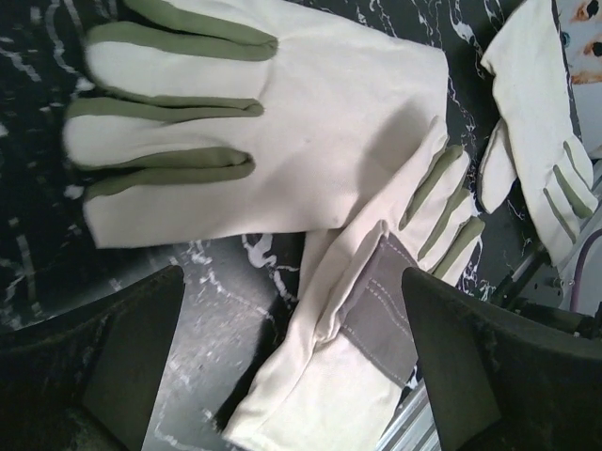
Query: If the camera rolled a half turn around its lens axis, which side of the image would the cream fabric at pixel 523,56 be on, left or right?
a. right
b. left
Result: b. left
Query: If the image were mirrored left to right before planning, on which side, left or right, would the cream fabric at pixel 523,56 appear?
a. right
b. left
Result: b. left
